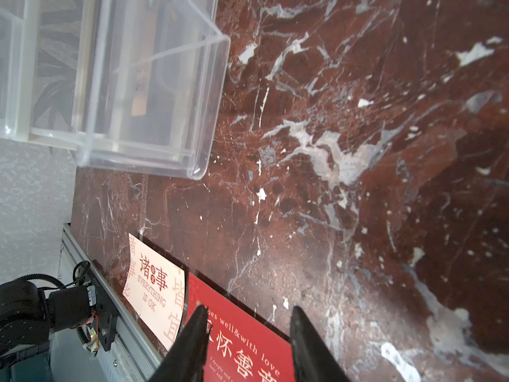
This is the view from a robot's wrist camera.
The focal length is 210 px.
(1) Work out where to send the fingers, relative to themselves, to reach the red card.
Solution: Right by 0 cm; down by 11 cm; forward by 5 cm.
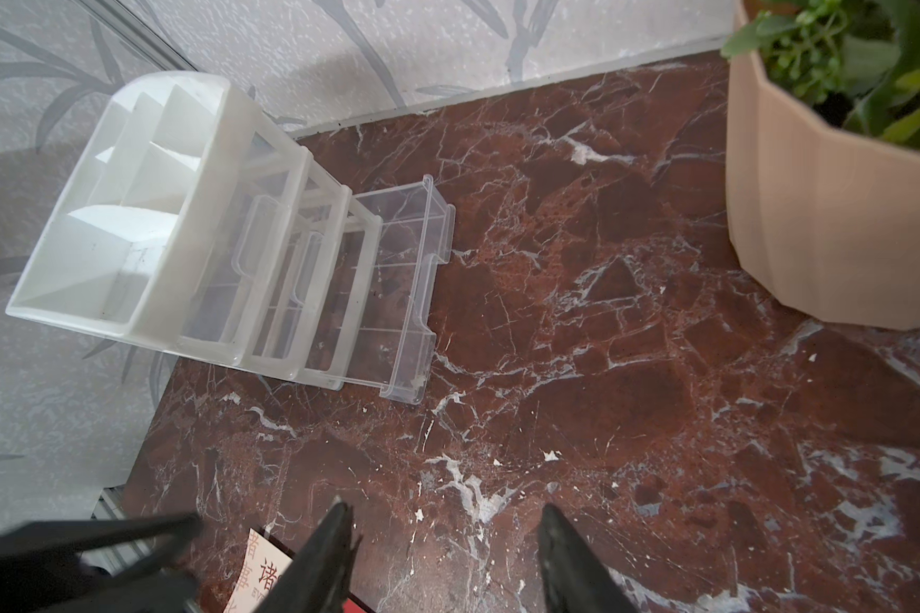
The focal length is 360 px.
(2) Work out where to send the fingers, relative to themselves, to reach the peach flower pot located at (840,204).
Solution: Right by 16 cm; up by 6 cm; forward by 9 cm.
